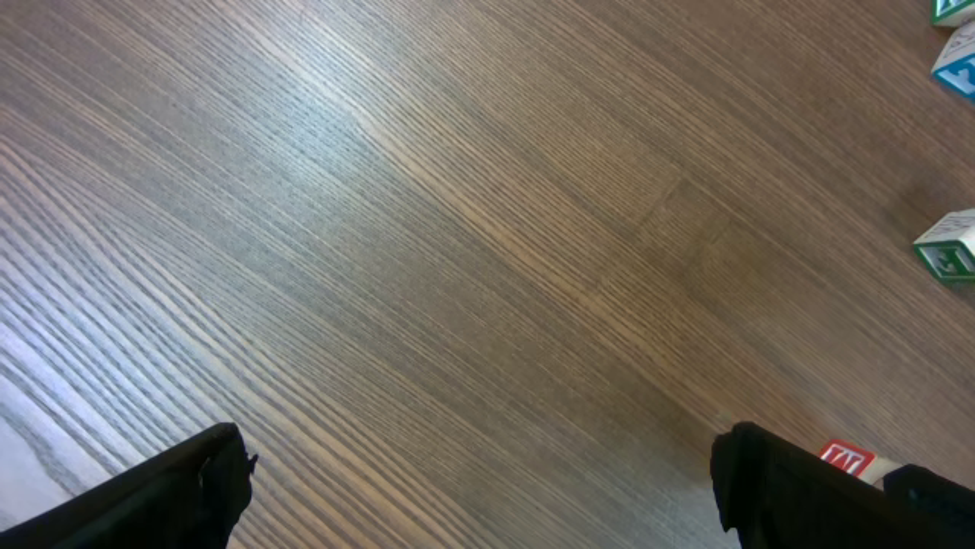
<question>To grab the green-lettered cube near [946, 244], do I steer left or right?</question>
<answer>Right</answer>
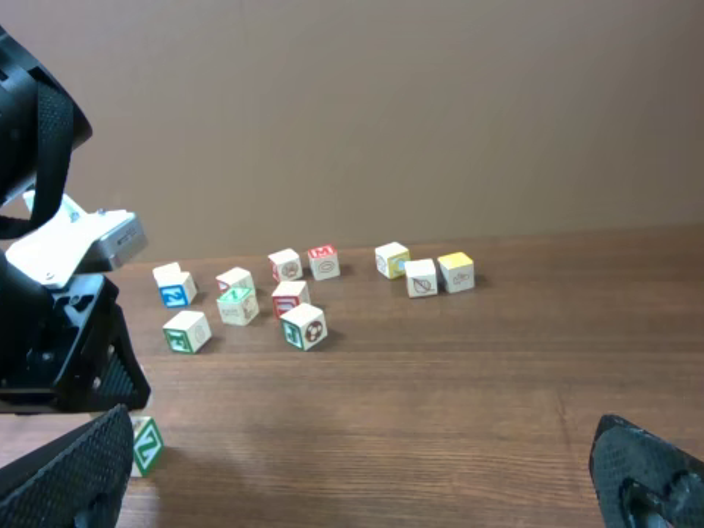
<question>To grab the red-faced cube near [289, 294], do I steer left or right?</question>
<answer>Left</answer>
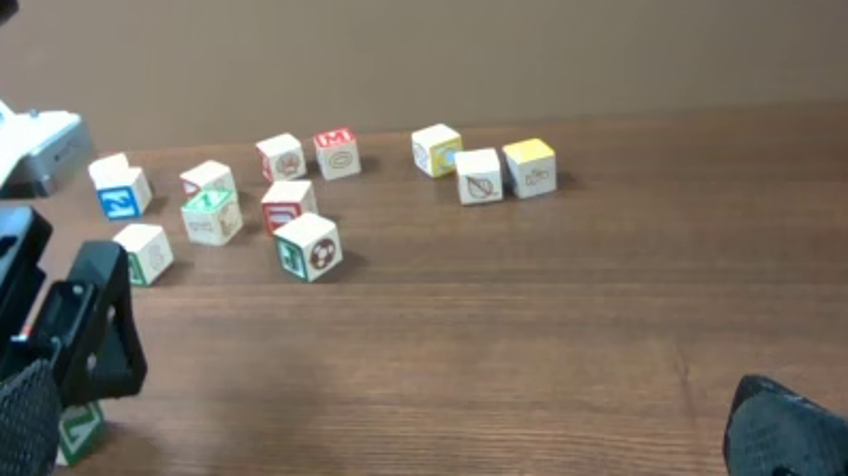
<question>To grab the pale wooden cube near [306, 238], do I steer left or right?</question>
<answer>Left</answer>
